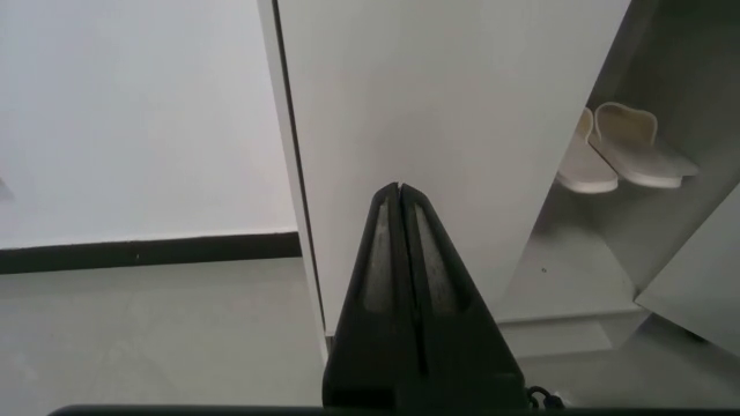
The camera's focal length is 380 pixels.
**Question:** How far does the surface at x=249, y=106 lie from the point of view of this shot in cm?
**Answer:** around 56.3 centimetres

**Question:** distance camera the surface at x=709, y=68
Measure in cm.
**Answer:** around 43.7 centimetres

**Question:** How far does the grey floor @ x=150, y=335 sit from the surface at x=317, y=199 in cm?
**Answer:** around 51.5 centimetres

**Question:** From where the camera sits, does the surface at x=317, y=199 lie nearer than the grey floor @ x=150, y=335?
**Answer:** yes

